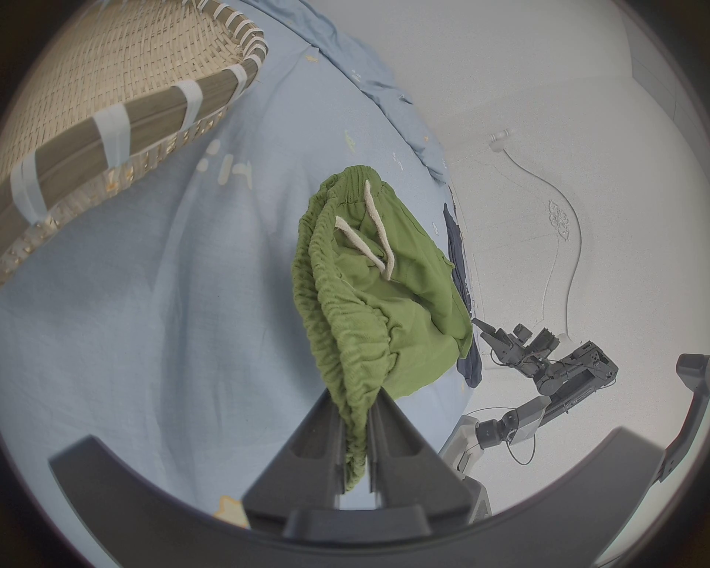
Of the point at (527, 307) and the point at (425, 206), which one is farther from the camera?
the point at (527, 307)
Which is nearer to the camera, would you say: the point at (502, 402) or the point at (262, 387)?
the point at (262, 387)
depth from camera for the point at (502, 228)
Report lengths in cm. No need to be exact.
85 centimeters
